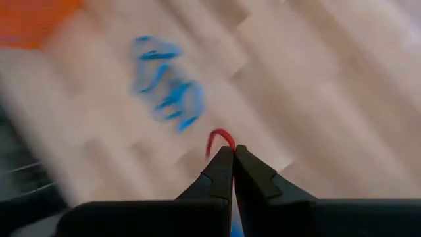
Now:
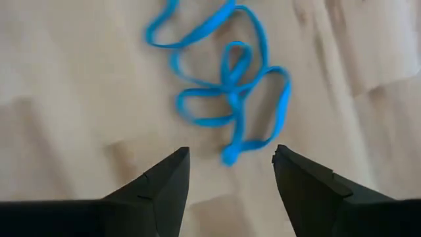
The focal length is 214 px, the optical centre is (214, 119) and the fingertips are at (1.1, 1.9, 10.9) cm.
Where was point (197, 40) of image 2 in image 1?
[154, 84]
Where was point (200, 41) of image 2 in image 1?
[157, 84]
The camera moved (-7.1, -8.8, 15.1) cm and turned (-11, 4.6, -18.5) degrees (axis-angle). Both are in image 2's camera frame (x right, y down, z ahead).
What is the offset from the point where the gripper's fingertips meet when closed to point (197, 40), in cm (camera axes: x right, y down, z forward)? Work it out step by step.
Same point in image 1: (154, 84)
Lens distortion: small
Without the rotation = (154, 84) rotated by (11, -4.6, 18.5) degrees = (153, 17)
Disparity in x = 153 - 197 = -44 px
Pixels from centre = 153 - 214 = -61 px
Depth = (focal length · move right - pixels from centre · move ahead) / disparity = (214 · (-7.1) - (-61) · 15.1) / (-44) = (-1519.4 - (-921.1)) / (-44) = -598.3 / (-44) = 13.6 cm
Right of the camera = (x - centre x) · depth / focal length = (197 - 214) · 13.6 / 214 = -1.1 cm
Down from the camera = (y - centre y) · depth / focal length = (40 - 119) · 13.6 / 214 = -5.0 cm
From the fingertips = (right, down, depth) - fingertips = (-1.1, -5.0, 13.6) - (1.1, 1.9, 10.9) = (-2.2, -6.9, 2.7) cm
Between the fingers? no
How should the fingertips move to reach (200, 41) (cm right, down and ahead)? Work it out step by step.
Same point in image 1: (157, 84)
Lens distortion: small
Without the rotation = (157, 84) rotated by (11, -4.6, 18.5) degrees = (157, 18)
Disparity in x = 157 - 200 = -43 px
Pixels from centre = 157 - 214 = -57 px
Depth = (focal length · move right - pixels from centre · move ahead) / disparity = (214 · (-7.1) - (-57) · 15.1) / (-43) = (-1519.4 - (-860.7)) / (-43) = -658.7 / (-43) = 15.3 cm
Right of the camera = (x - centre x) · depth / focal length = (200 - 214) · 15.3 / 214 = -1.0 cm
Down from the camera = (y - centre y) · depth / focal length = (41 - 119) · 15.3 / 214 = -5.6 cm
From the fingertips = (right, down, depth) - fingertips = (-1.0, -5.6, 15.3) - (1.1, 1.9, 10.9) = (-2.1, -7.5, 4.4) cm
Between the fingers? no
